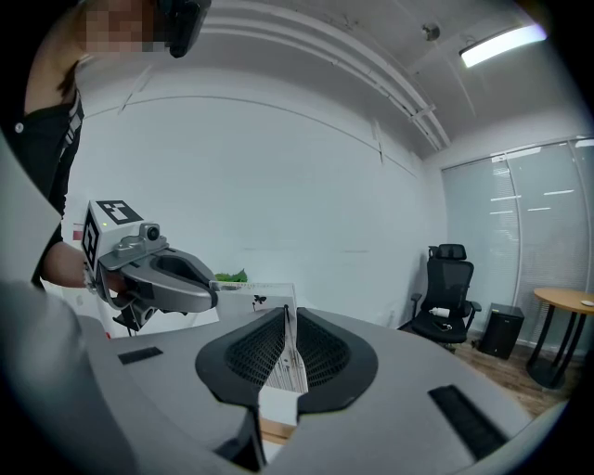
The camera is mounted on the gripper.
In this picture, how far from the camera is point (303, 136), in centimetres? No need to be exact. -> Around 92 cm
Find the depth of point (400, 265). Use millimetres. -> Around 1292 mm
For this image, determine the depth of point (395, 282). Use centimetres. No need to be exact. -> Around 127 cm
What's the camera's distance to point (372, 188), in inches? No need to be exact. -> Around 45 in
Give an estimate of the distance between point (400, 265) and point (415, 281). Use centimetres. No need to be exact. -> Around 51 cm
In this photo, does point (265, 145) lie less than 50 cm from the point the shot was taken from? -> No
